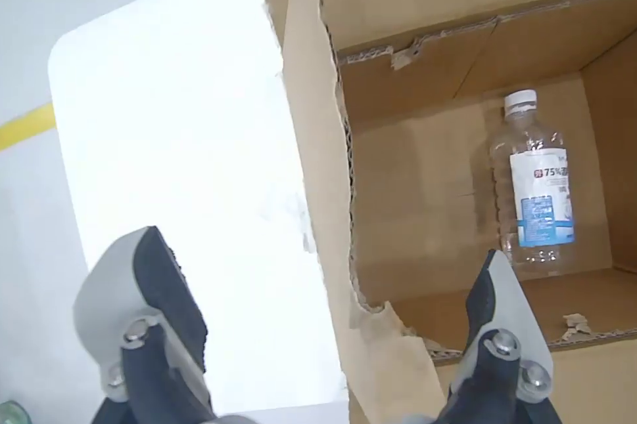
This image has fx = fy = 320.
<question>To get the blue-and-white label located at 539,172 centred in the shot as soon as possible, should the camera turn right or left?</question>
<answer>right</answer>
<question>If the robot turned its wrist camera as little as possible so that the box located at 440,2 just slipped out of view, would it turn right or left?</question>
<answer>left</answer>
